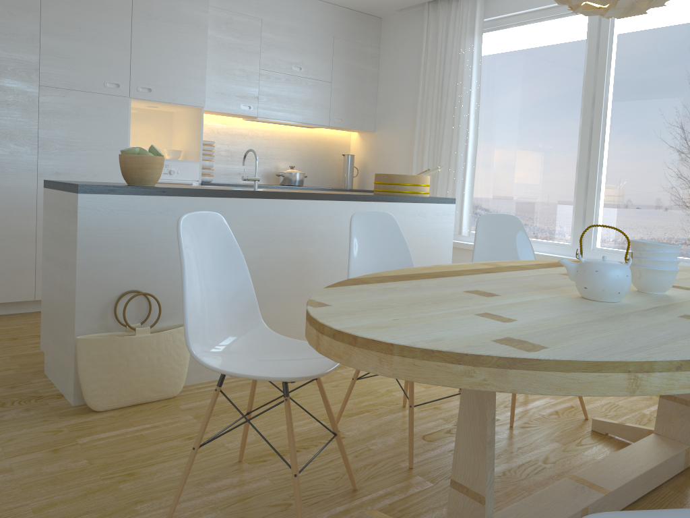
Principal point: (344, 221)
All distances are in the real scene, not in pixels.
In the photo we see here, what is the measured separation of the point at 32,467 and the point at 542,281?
5.98 feet

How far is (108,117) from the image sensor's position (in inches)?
168

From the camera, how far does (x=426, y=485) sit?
2.04 m

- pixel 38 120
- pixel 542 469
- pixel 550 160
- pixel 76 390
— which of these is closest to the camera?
pixel 542 469

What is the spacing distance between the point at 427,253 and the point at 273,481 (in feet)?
6.98

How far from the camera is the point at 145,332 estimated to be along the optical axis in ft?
8.47

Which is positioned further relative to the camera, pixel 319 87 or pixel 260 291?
pixel 319 87

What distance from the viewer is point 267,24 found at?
17.3ft

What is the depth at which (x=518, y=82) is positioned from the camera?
4935 mm

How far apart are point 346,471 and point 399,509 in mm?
282

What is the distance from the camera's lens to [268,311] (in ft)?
10.3

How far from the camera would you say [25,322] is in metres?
3.86

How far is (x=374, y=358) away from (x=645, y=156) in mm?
3699

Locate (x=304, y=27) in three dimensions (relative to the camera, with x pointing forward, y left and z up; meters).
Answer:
(5.51, 0.37, 1.79)

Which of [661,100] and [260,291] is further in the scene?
[661,100]

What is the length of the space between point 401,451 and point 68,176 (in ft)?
10.1

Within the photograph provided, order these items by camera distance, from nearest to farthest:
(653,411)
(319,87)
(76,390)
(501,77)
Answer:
(76,390), (653,411), (501,77), (319,87)

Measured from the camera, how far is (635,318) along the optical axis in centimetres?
145

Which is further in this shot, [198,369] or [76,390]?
[198,369]

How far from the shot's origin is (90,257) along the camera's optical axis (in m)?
2.54

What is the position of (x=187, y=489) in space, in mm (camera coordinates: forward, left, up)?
(1932, 510, -867)

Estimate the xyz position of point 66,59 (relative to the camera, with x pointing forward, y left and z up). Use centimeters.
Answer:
(407, 190, 110)

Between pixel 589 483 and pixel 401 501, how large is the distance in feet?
1.99
